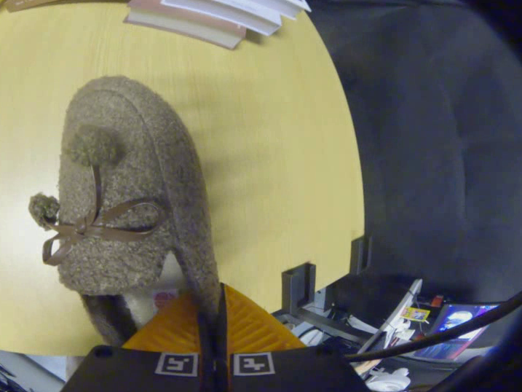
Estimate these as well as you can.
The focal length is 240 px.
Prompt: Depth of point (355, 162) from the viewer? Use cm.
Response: 43.2 cm or so.

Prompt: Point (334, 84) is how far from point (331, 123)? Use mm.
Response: Just about 116 mm.

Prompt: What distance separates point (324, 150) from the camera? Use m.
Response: Around 0.379 m.

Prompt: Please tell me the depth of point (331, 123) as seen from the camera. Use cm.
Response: I'd say 39.7 cm.

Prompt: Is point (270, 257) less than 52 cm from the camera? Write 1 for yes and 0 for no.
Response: 1

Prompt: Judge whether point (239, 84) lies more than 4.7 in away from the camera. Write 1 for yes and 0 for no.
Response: 1

